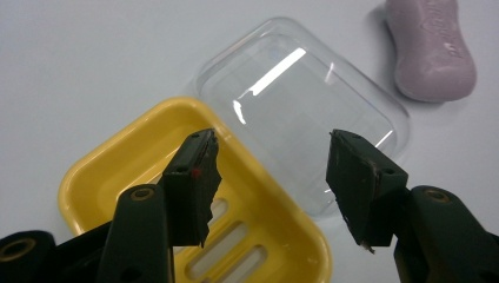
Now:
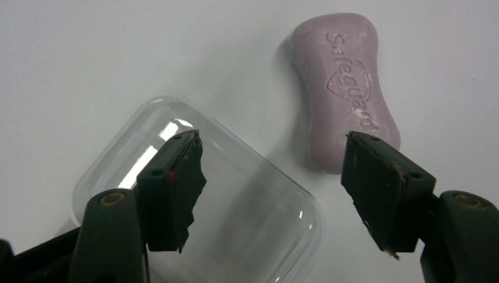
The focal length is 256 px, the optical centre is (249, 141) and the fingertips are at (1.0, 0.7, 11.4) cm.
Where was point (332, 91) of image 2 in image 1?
[425, 29]
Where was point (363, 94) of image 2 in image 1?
[450, 34]
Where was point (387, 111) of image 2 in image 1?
[467, 49]
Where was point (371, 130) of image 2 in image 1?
[457, 58]
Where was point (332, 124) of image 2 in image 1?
[425, 50]
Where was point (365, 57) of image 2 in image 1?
[452, 11]
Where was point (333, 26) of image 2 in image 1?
out of view
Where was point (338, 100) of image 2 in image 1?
[430, 35]
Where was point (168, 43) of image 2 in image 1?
out of view
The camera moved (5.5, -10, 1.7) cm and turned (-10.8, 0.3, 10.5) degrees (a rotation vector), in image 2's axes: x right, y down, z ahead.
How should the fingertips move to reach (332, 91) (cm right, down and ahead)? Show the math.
In image 1: (425, 29)
Lens distortion: small
With the camera's turn undone = (425, 29) rotated by (10.8, -0.3, -10.5) degrees = (414, -69)
Parallax in y = -69 − 91 = -160 px
Pixels from centre = -69 − 141 = -210 px
Depth = (focal length × move down − pixels from centre × move ahead) / parallax = (256 × (-10) − (-210) × 1.7) / (-160) = (-2560 − (-357)) / (-160) = -2203 / (-160) = 13.8 cm
Right of the camera = (x − centre x) × depth / focal length = (332 − 249) × 13.8 / 256 = 4.5 cm
Down from the camera = (y − centre y) × depth / focal length = (91 − 141) × 13.8 / 256 = -2.7 cm
Offset = (right, down, depth) − fingertips = (4.5, -2.7, 13.8) − (1.0, 0.7, 11.4) = (3.5, -3.4, 2.4) cm
Between the fingers? no
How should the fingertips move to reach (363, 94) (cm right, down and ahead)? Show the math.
In image 1: (450, 34)
Lens distortion: small
With the camera's turn undone = (450, 34) rotated by (10.8, -0.3, -10.5) degrees = (442, -68)
Parallax in y = -68 − 94 = -162 px
Pixels from centre = -68 − 141 = -209 px
Depth = (focal length × move down − pixels from centre × move ahead) / parallax = (256 × (-10) − (-209) × 1.7) / (-162) = (-2560 − (-355.3)) / (-162) = -2204.7 / (-162) = 13.6 cm
Right of the camera = (x − centre x) × depth / focal length = (363 − 249) × 13.6 / 256 = 6.1 cm
Down from the camera = (y − centre y) × depth / focal length = (94 − 141) × 13.6 / 256 = -2.5 cm
Offset = (right, down, depth) − fingertips = (6.1, -2.5, 13.6) − (1.0, 0.7, 11.4) = (5.1, -3.2, 2.2) cm
Between the fingers? no
